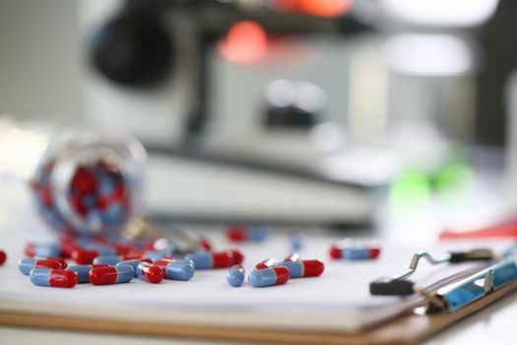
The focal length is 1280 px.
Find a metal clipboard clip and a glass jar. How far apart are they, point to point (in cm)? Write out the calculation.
Metal clipboard clip: pixel (457, 288), depth ≈ 50.9 cm
Glass jar: pixel (90, 182), depth ≈ 70.5 cm
Offset across the image ≈ 17.6 cm
Depth offset = 70.5 - 50.9 = 19.6 cm
Distance = √(offset across the image² + depth offset²) = √(17.6² + 19.6²) = 26.3 cm
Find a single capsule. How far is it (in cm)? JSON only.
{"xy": [53, 277], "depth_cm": 51.4}
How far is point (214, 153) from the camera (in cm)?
94.0
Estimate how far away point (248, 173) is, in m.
0.91
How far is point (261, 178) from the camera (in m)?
0.90
